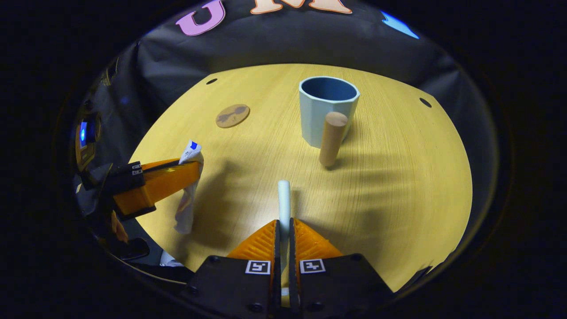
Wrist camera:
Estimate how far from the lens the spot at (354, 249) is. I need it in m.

0.142 m or so.

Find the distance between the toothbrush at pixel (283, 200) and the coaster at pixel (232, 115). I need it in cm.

It's about 25.7 cm.

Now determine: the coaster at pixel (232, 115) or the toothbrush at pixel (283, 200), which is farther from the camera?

The coaster is further.

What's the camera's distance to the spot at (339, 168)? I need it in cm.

About 20.7 cm from the camera.

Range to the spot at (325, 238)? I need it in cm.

It's about 15.8 cm away.

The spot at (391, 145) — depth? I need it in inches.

Looks like 8.4 in.

